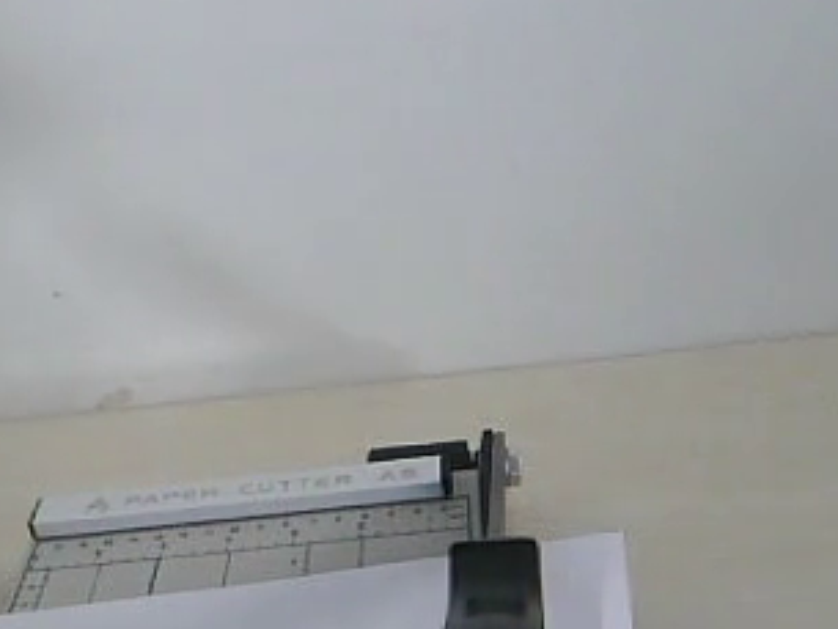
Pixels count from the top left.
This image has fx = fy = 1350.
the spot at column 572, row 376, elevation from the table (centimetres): 0.0
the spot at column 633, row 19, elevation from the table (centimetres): 15.6
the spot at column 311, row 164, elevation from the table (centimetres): 11.4
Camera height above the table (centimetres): 33.1
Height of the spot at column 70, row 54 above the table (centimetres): 17.7
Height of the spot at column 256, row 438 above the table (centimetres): 0.0
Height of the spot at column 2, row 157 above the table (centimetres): 13.6
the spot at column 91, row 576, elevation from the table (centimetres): 3.5
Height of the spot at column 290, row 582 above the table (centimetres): 3.7
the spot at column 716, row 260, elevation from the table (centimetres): 4.2
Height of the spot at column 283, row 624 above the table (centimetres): 3.6
